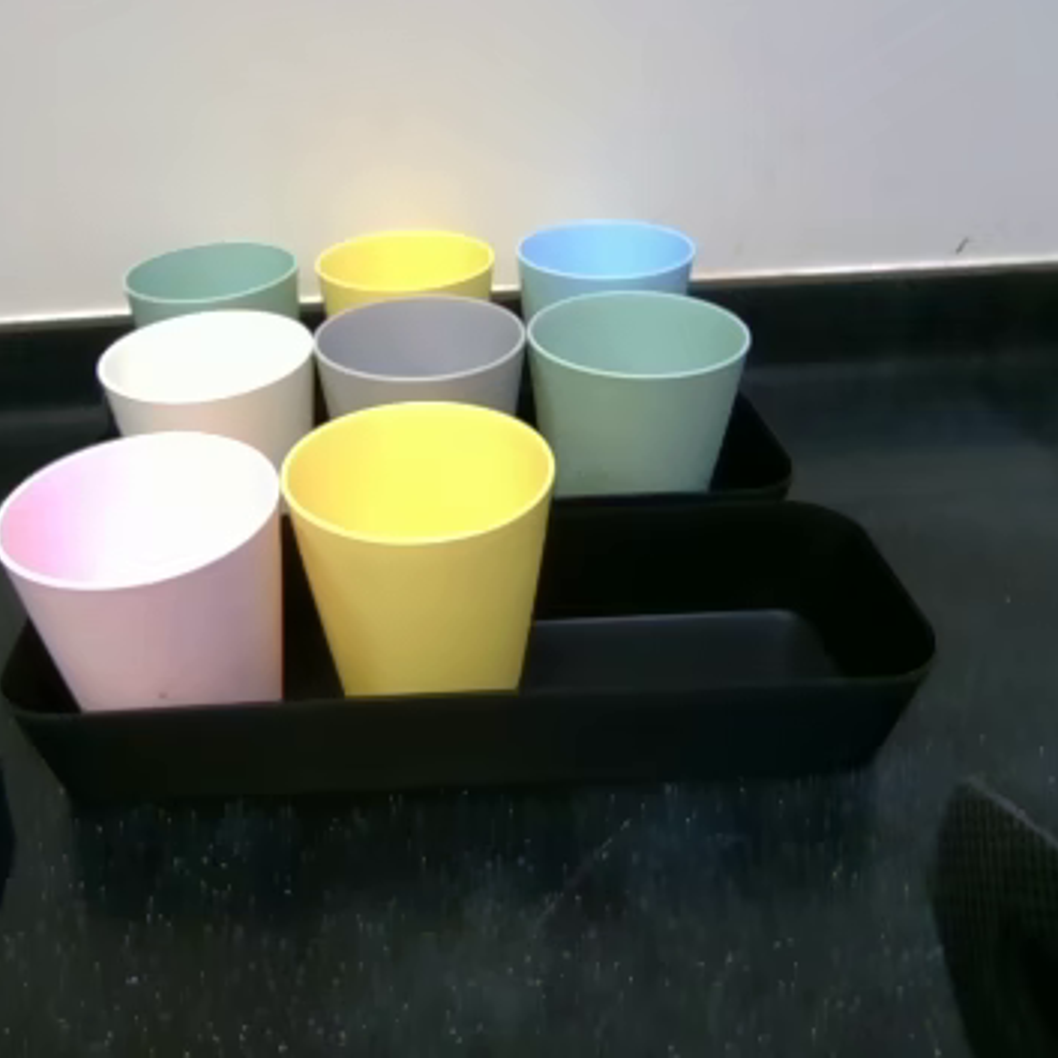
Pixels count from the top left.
The pink cup at (x=136, y=531) measures 6.7 centimetres across.
